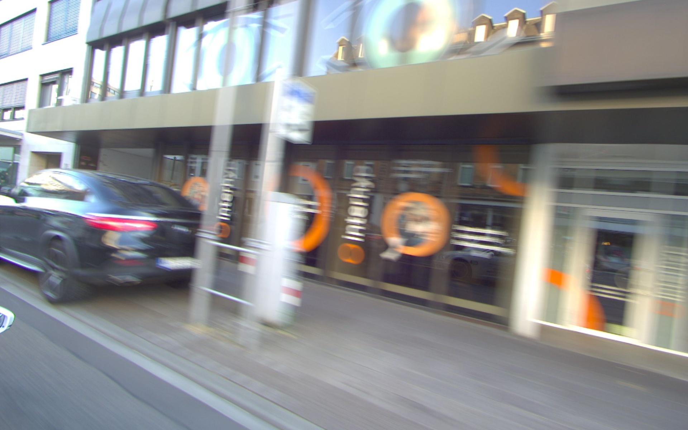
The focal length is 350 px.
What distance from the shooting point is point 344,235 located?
803cm

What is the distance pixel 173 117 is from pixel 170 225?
14.1 ft

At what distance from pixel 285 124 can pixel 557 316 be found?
19.4ft

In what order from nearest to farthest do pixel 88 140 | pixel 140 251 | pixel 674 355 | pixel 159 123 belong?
1. pixel 140 251
2. pixel 674 355
3. pixel 159 123
4. pixel 88 140

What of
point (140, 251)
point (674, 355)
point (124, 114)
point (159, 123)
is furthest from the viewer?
point (124, 114)

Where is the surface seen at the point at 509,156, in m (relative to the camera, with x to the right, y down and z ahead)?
(2.96, -1.19, 6.40)

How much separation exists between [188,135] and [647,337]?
33.3 feet

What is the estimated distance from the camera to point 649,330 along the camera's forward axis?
5.95 meters

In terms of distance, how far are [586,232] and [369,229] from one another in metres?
4.62

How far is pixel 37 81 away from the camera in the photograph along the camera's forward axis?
15.7 metres

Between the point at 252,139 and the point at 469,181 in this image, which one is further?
the point at 469,181

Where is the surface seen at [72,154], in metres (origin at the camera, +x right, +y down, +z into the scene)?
(-10.56, -2.62, 13.71)

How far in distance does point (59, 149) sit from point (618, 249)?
21.8 meters

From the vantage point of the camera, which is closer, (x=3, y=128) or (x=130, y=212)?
(x=130, y=212)

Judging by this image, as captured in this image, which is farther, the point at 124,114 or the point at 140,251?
the point at 124,114

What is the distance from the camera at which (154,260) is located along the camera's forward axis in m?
4.50

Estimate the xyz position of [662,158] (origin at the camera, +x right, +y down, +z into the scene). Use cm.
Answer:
(501, -100, 559)

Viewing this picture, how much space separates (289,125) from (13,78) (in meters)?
20.6

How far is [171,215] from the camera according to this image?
4673 millimetres

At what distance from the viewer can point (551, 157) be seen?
5533 mm

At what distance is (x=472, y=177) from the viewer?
8.48m

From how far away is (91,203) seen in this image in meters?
4.39

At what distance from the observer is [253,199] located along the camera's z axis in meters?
9.20
